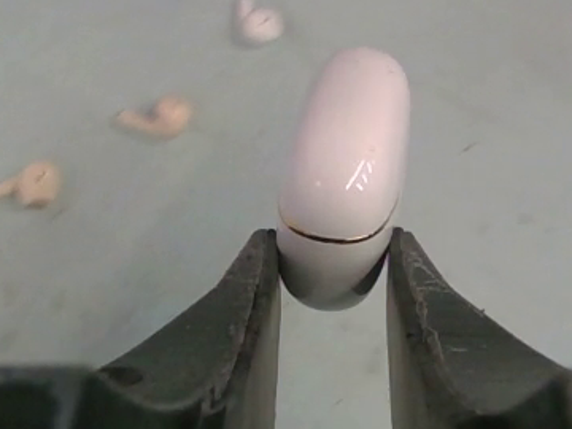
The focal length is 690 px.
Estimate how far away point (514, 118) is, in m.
0.290
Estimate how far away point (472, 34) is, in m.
0.313
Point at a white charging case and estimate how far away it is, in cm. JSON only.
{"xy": [348, 137], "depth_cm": 12.5}
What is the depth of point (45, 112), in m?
0.293
